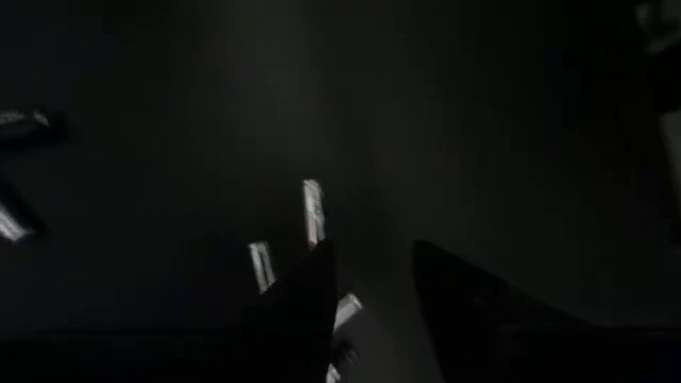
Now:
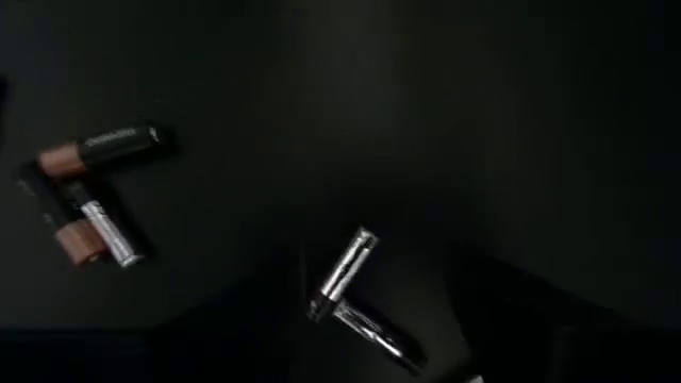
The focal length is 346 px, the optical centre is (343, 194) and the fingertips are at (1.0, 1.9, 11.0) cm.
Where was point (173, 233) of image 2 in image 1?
[65, 211]
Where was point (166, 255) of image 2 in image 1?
[57, 232]
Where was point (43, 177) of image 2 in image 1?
out of view
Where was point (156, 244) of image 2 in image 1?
[47, 222]
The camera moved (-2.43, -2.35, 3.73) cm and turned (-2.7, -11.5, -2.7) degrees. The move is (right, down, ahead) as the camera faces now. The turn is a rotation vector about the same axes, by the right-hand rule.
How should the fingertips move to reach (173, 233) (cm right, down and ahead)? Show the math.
Same point in image 1: (65, 211)
Lens distortion: small
Without the rotation = (65, 211) rotated by (2.7, 11.5, 2.7) degrees = (165, 184)
Shift in y = 184 - 233 = -49 px
Pixels from centre = 184 - 194 = -10 px
Depth = (focal length · move down - pixels from centre · move ahead) / shift = (346 · (-2.35) - (-10) · 3.73) / (-49) = (-813.1 - (-37.3)) / (-49) = -775.8 / (-49) = 15.8 cm
Right of the camera = (x - centre x) · depth / focal length = (173 - 343) · 15.8 / 346 = -7.8 cm
Down from the camera = (y - centre y) · depth / focal length = (233 - 194) · 15.8 / 346 = 1.8 cm
From the fingertips = (right, down, depth) - fingertips = (-7.8, 1.8, 15.8) - (1.0, 1.9, 11.0) = (-8.8, -0.1, 4.8) cm
Is that point where the fingertips would close? no
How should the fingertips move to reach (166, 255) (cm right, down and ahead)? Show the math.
Same point in image 1: (57, 232)
Lens distortion: small
Without the rotation = (57, 232) rotated by (2.7, 11.5, 2.7) degrees = (158, 202)
Shift in y = 202 - 255 = -53 px
Pixels from centre = 202 - 194 = 8 px
Depth = (focal length · move down - pixels from centre · move ahead) / shift = (346 · (-2.35) - 8 · 3.73) / (-53) = (-813.1 - 29.84) / (-53) = -842.94 / (-53) = 15.9 cm
Right of the camera = (x - centre x) · depth / focal length = (166 - 343) · 15.9 / 346 = -8.1 cm
Down from the camera = (y - centre y) · depth / focal length = (255 - 194) · 15.9 / 346 = 2.8 cm
From the fingertips = (right, down, depth) - fingertips = (-8.1, 2.8, 15.9) - (1.0, 1.9, 11.0) = (-9.1, 0.9, 4.9) cm
Is that point where the fingertips would close? no
